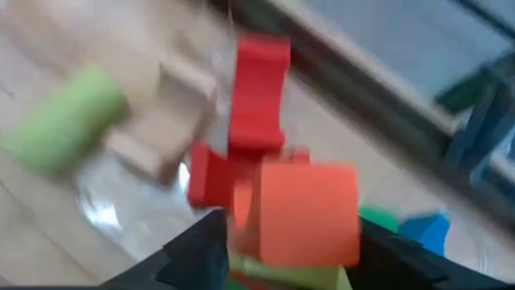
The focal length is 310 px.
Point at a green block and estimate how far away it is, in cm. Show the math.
Pixel: (58, 131)
Edge pixels: (21, 163), (117, 85)
Size in pixels = sqrt((117 - 21)**2 + (163 - 85)**2) = 124 px
Actual size ~ 6.0 cm
Distance from the camera = focal length * actual size / size in pixels = 310 * 6.0 / 124 = 15.0 cm
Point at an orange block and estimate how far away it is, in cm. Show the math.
Pixel: (306, 192)
Edge pixels: (304, 163), (306, 265)
Size in pixels = sqrt((306 - 304)**2 + (265 - 163)**2) = 102 px
Actual size ~ 2.6 cm
Distance from the camera = focal length * actual size / size in pixels = 310 * 2.6 / 102 = 7.9 cm
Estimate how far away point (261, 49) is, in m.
0.16
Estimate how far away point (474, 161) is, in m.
0.17
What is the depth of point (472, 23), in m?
0.22
